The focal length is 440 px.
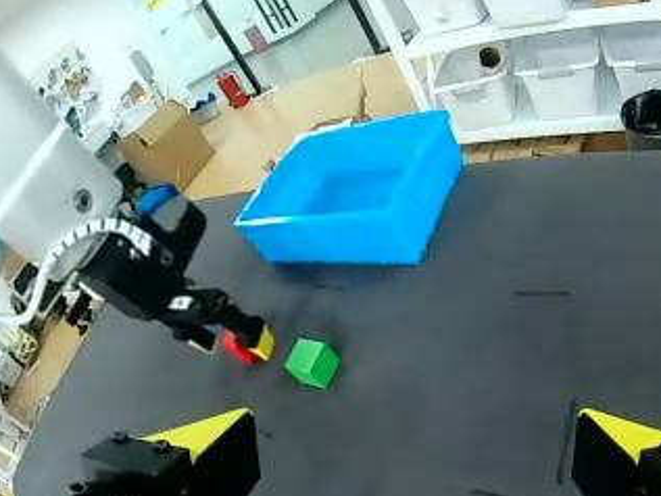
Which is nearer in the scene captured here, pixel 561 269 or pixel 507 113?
pixel 561 269

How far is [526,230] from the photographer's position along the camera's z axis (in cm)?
36.5

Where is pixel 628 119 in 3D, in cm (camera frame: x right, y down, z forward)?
(88.7, -41.3, 108.4)

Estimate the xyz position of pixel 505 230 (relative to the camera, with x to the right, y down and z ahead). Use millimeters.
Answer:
(158, -17, 379)

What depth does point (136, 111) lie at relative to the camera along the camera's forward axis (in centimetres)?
380.2

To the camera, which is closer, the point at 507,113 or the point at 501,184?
the point at 501,184

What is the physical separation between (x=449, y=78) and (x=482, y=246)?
1431 mm

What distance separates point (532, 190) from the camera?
39.6 centimetres

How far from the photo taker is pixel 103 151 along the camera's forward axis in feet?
11.400

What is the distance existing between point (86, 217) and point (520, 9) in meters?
1.296

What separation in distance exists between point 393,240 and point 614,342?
0.689 feet

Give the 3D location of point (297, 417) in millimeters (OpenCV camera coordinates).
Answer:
(-33, 144, 361)

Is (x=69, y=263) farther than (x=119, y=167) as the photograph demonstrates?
No

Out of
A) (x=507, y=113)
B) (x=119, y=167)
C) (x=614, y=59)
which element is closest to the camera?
(x=614, y=59)

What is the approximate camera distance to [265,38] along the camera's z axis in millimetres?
3772

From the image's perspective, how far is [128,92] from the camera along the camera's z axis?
3940 millimetres

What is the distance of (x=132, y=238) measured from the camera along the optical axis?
12.54 inches

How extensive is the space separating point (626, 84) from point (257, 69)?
3.550 metres

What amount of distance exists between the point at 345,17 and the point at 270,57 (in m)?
0.850

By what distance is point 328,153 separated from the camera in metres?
0.580

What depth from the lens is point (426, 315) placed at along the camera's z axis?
36.2 centimetres

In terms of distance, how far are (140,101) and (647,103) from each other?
13.705 feet

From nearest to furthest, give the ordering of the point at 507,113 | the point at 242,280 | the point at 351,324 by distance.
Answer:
the point at 351,324
the point at 242,280
the point at 507,113
